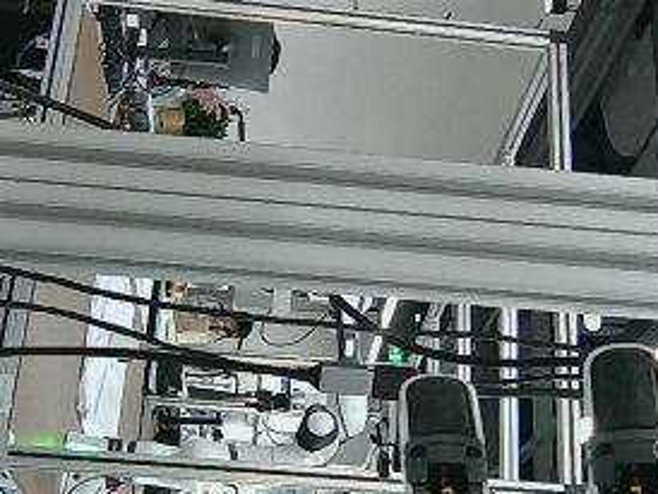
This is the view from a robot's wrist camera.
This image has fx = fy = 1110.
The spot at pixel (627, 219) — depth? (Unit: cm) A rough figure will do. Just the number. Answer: 49
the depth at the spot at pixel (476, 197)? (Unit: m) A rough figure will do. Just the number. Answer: 0.49
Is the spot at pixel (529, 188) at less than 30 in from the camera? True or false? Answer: true
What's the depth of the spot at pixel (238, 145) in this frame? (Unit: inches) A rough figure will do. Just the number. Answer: 19
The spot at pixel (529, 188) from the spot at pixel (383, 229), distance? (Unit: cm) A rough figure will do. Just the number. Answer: 7
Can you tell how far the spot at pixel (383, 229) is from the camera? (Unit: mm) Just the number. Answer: 479
